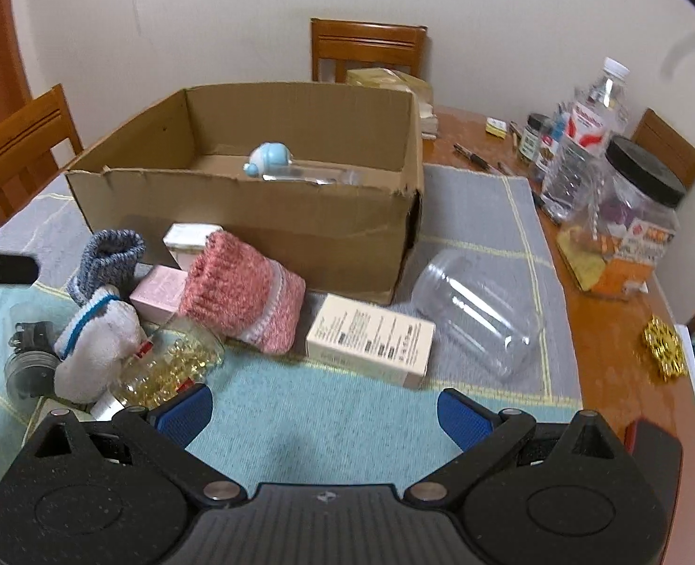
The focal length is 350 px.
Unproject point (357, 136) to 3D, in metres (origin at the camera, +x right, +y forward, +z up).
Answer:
(0.013, 0.389, 0.173)

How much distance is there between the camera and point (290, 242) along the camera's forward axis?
234mm

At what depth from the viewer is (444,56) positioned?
100.8 centimetres

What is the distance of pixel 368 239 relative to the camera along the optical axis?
0.732ft

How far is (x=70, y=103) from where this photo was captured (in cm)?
126.0

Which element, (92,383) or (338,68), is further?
(338,68)

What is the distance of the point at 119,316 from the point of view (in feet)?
0.67

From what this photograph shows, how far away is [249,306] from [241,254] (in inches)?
1.32

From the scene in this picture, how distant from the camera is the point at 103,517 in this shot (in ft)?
0.12

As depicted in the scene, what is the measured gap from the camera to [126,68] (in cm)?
113.7

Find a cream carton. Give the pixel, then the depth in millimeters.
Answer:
[369, 338], 223 millimeters

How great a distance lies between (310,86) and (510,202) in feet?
0.90

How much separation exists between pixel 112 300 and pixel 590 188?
44.3 centimetres

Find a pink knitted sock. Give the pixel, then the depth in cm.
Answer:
(244, 291), 20.1 cm

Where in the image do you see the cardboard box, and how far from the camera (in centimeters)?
(254, 221), 22.3 centimeters

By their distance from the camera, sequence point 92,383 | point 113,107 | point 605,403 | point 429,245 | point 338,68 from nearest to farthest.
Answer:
point 92,383 → point 605,403 → point 429,245 → point 338,68 → point 113,107

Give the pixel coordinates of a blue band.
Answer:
(90,320)

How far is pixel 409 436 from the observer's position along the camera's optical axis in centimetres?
20.2

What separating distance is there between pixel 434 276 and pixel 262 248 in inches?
4.80

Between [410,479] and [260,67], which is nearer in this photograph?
[410,479]

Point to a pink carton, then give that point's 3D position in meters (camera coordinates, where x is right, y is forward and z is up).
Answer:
(160,287), at (-0.141, 0.238, -0.002)

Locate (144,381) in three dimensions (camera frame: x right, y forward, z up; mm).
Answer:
(-121, 178, -58)

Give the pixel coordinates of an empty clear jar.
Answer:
[477, 310]
